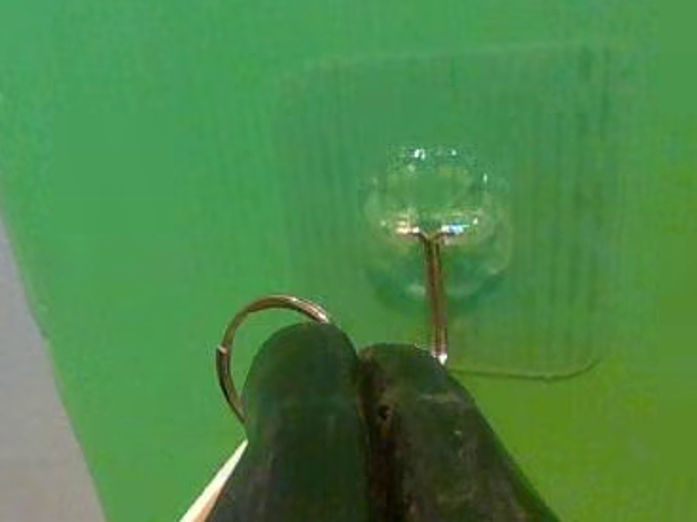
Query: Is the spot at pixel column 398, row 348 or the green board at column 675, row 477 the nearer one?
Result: spot at pixel column 398, row 348
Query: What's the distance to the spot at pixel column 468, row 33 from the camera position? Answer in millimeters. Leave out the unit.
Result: 122
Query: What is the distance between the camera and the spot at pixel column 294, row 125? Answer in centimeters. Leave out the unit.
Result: 14.0
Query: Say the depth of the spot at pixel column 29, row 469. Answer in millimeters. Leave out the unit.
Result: 233
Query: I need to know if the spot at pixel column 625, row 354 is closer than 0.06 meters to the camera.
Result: No
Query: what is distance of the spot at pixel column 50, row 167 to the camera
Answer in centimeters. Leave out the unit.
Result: 16.7
